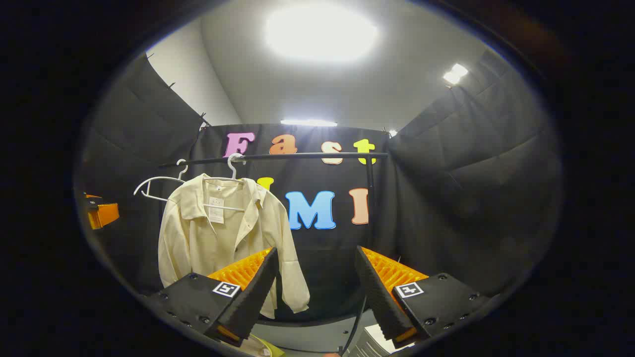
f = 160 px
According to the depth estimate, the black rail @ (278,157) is 48 cm from the camera.
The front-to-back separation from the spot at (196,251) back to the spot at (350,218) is 84 cm.
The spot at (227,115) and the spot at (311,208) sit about 313 cm from each other.
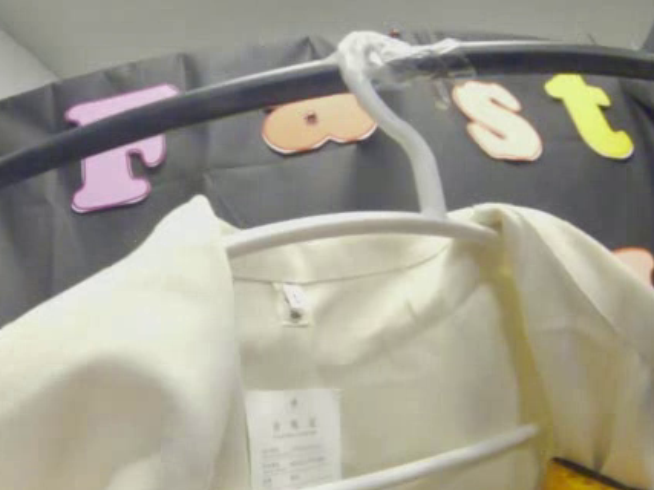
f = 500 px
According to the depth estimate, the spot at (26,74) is 233 cm from the camera.
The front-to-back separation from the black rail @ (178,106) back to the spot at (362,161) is 79 cm.
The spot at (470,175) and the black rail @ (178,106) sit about 86 cm from each other.
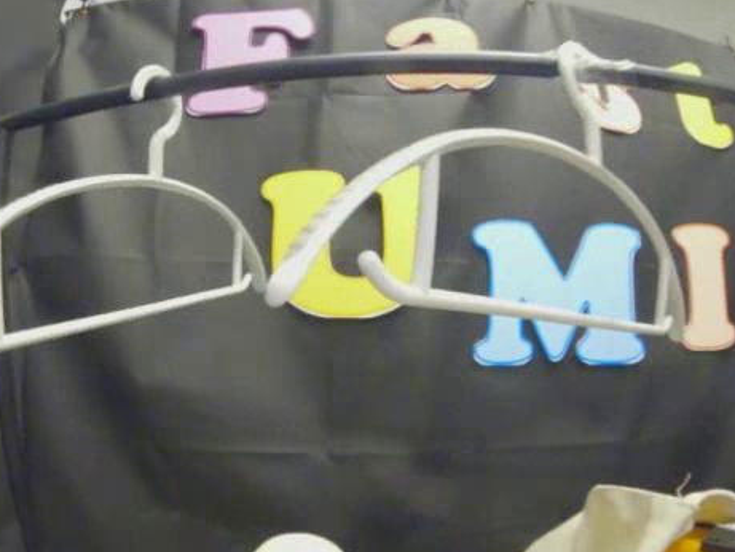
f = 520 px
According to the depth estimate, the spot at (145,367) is 87 cm from the camera.
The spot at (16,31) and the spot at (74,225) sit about 57 cm from each other.
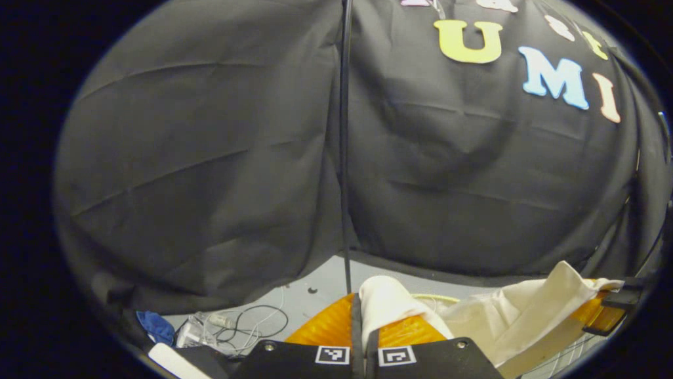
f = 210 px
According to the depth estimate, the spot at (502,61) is 47 cm from the camera.
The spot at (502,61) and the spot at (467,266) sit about 110 cm from each other.
